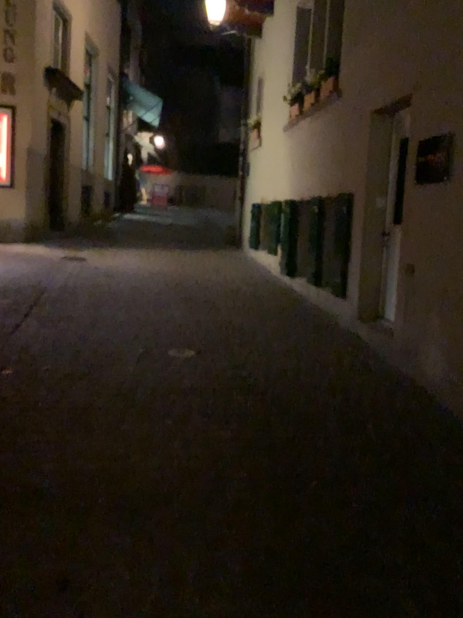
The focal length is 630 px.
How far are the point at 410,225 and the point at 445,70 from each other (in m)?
1.11

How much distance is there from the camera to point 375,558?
2.20 m

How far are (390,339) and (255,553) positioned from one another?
9.62 ft

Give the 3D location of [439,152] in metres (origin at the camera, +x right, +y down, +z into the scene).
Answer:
(1.33, -1.00, 3.96)

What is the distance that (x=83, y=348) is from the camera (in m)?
4.50

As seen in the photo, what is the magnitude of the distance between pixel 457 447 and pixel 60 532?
193cm

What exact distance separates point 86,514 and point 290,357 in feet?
8.12

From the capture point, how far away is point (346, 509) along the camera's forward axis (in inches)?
98.9

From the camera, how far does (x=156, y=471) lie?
109 inches

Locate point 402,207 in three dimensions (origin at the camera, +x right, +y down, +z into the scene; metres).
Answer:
(1.30, -0.77, 4.73)

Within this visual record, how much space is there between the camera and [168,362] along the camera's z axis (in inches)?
169

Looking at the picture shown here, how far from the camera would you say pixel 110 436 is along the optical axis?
3.10 m

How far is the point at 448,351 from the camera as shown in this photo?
152 inches

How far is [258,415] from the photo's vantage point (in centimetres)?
346

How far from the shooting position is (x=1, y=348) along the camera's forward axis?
14.3 feet

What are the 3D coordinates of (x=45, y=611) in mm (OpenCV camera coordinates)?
(-547, 888, 1879)

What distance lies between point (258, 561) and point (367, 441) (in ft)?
3.94
